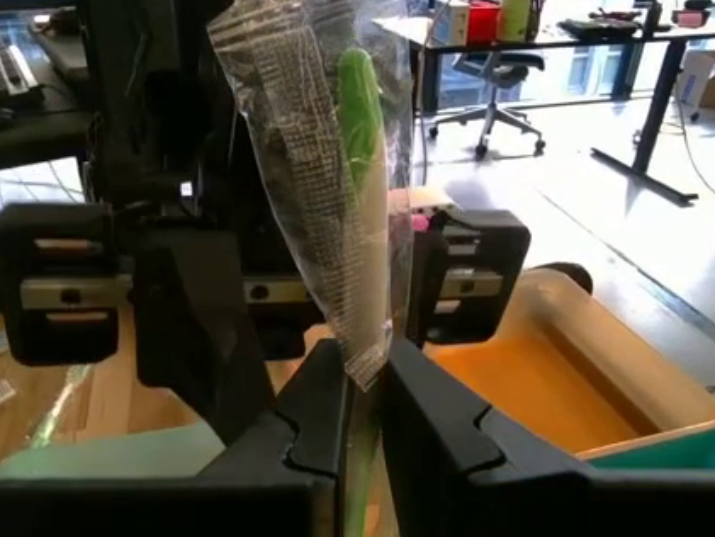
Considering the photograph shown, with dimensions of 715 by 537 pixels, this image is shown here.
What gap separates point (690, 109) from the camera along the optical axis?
4011mm

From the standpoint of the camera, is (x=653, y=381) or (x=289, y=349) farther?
(x=653, y=381)

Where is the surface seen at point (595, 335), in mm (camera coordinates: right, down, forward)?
(192, 54, 464)

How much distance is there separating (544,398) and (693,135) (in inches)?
151.15

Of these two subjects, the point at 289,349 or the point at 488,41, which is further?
the point at 488,41

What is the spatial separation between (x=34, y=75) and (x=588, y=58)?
355.3 cm

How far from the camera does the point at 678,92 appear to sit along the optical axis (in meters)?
3.967

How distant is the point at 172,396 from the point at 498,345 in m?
0.285

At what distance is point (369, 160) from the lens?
0.319 feet

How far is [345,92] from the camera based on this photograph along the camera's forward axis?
0.097m

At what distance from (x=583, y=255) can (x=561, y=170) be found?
947 mm

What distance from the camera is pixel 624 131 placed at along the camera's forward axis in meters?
3.491

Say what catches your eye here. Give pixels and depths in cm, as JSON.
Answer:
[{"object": "office chair", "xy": [506, 84], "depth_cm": 327.6}]

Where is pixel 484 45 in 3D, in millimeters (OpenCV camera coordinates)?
(477, -846, 2114)

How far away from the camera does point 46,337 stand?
169mm

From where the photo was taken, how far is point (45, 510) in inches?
1.31

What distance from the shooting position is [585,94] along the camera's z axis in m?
3.798
